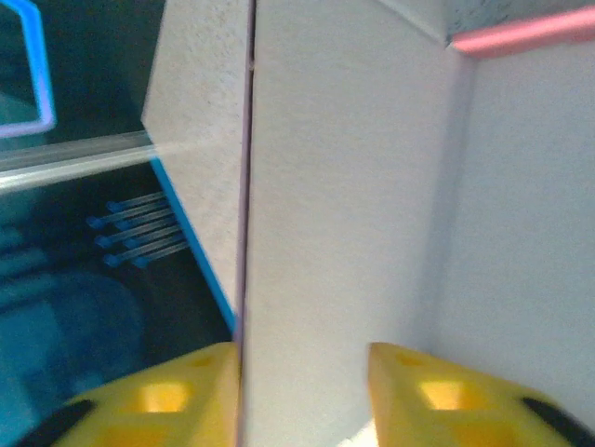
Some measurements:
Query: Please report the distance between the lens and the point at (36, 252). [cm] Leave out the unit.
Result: 57.1
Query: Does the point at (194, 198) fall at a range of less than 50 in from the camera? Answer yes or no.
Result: yes
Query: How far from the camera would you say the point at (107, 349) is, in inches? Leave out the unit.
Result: 22.3
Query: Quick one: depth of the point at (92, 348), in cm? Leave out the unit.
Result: 55.8
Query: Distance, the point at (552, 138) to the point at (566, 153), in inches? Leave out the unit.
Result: 0.4
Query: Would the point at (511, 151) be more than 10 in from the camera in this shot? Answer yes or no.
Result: no
